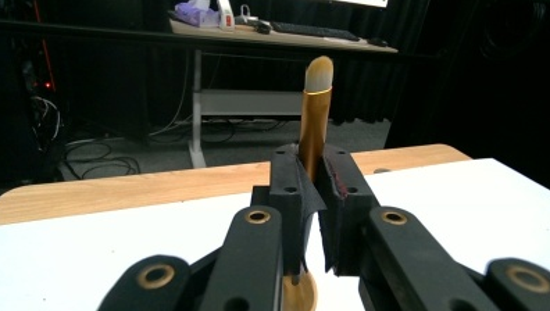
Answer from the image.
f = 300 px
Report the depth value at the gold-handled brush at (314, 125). 9.7cm
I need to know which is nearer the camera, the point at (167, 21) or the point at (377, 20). the point at (167, 21)
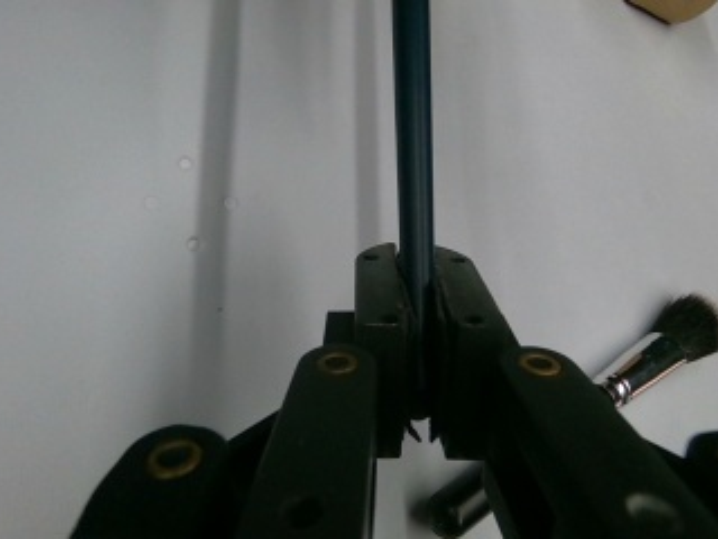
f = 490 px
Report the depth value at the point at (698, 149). 25.5cm
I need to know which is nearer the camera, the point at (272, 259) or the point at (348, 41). the point at (272, 259)
